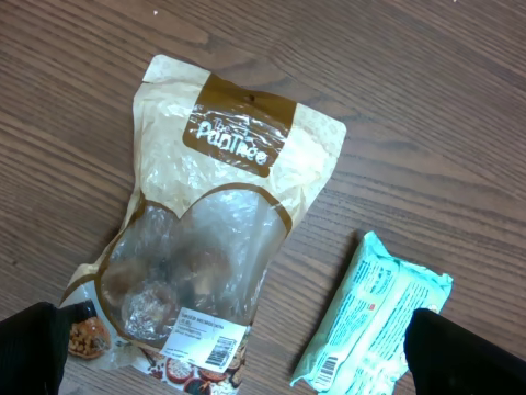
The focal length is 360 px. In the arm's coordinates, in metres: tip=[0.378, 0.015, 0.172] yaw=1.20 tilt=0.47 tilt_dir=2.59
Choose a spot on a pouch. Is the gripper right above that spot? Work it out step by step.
Pouch: pixel (209, 198)
Spot straight below the gripper: (211, 249)
Offset right in the image ≈ -0.002 m
Offset up in the image ≈ 0.035 m
Image right, in the arm's axes = (cos(yaw), sin(yaw)) = (cos(1.20), sin(1.20)) = (0.362, 0.932)
Image up, in the arm's axes = (-sin(yaw), cos(yaw)) = (-0.932, 0.362)
Move = offset right × image right + offset up × image up = -0.002 × (0.362, 0.932) + 0.035 × (-0.932, 0.362) = (-0.033, 0.011) m
Goal = tip + move = (0.378, 0.015) + (-0.033, 0.011) = (0.345, 0.026) m
Length of the move = √((-0.033)² + 0.011²) = 0.035 m
Lined up (within 0.02 m)? 0.035 ≥ 0.02, so no
